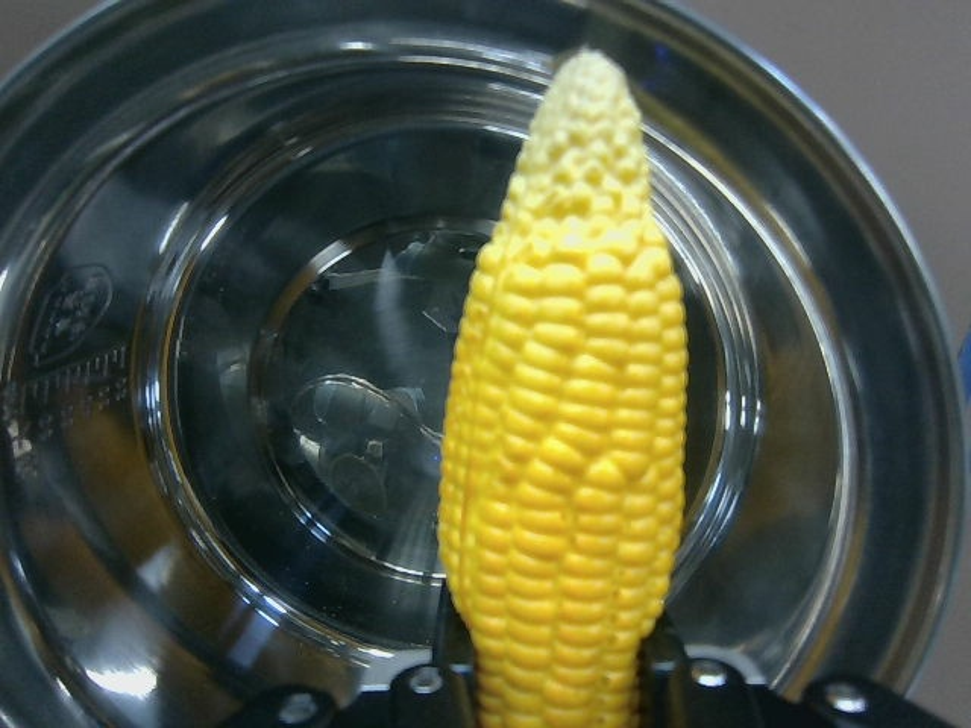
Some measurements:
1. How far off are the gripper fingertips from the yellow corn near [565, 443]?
I'd put it at 6.4 cm.
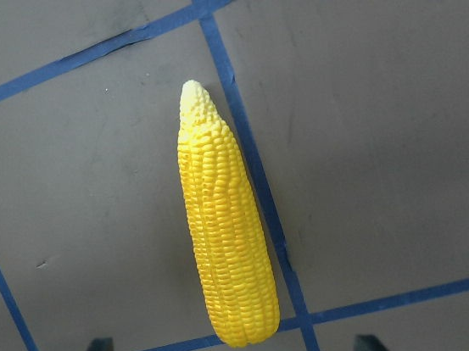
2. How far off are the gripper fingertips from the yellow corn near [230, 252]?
I'd put it at 9.8 cm.
